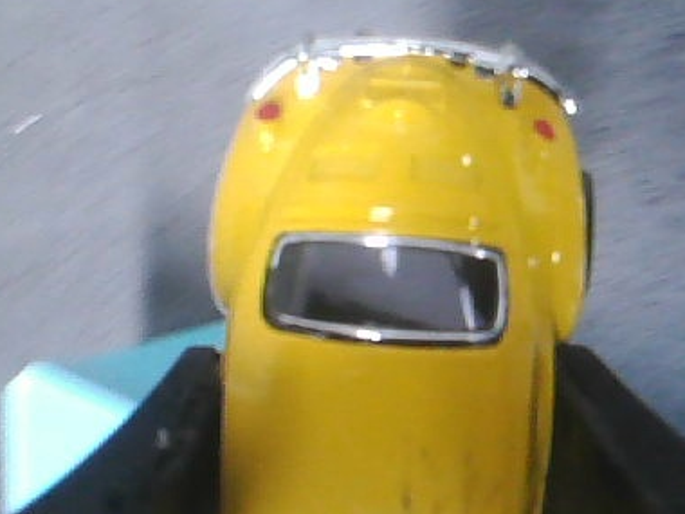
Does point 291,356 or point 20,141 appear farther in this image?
point 20,141

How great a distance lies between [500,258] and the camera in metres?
0.100

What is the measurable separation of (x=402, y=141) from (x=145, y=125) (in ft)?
0.926

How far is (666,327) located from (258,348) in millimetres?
204

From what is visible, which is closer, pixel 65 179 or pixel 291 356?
pixel 291 356

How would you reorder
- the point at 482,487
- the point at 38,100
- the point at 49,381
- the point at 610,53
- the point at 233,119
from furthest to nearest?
the point at 38,100 → the point at 233,119 → the point at 49,381 → the point at 610,53 → the point at 482,487

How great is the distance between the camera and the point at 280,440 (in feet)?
0.286

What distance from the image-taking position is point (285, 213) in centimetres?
10.2

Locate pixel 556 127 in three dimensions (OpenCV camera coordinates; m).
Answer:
(0.031, -0.019, 0.126)

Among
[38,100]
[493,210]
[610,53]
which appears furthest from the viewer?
[38,100]

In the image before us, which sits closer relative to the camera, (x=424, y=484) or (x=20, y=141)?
(x=424, y=484)

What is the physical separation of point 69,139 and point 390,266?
328 millimetres

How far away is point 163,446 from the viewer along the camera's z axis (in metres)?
0.092

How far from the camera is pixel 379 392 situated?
0.093 m

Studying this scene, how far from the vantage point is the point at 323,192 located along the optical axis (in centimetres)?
10.2

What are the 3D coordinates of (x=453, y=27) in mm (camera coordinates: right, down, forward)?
(36, -75, 286)

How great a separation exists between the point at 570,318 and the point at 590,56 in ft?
0.545

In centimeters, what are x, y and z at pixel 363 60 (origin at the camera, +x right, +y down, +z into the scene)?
(0.3, -2.6, 11.7)

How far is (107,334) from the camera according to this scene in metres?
0.406

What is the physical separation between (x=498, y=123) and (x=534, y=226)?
14mm

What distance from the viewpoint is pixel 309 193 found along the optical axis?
0.336 ft

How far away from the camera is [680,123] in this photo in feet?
0.836

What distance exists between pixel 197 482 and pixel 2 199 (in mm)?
364
